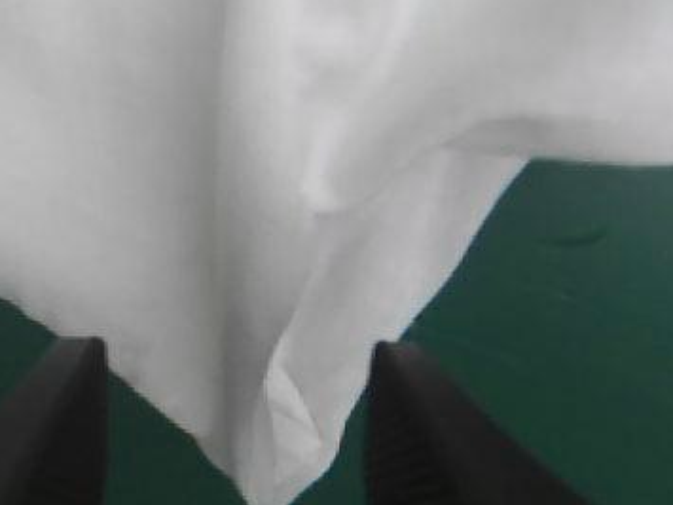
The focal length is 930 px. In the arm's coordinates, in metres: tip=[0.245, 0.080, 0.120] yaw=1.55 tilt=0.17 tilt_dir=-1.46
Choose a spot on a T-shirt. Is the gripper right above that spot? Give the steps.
T-shirt: pixel (2, 35)
Where the gripper would land: (254, 335)
Gap right in the image ≈ -0.046 m
Gap up in the image ≈ 0.037 m
Image right, in the arm's axes = (cos(yaw), sin(yaw)) = (cos(1.55), sin(1.55)) = (0.021, 1.000)
Image up, in the arm's axes = (-sin(yaw), cos(yaw)) = (-1.000, 0.021)
Move = gap right × image right + gap up × image up = -0.046 × (0.021, 1.000) + 0.037 × (-1.000, 0.021) = (-0.038, -0.045) m
Goal = tip + move = (0.245, 0.080) + (-0.038, -0.045) = (0.207, 0.035) m
Length of the move = √((-0.038)² + (-0.045)²) = 0.059 m
Lined up (within 0.02 m)? 0.059 ≥ 0.02, so no
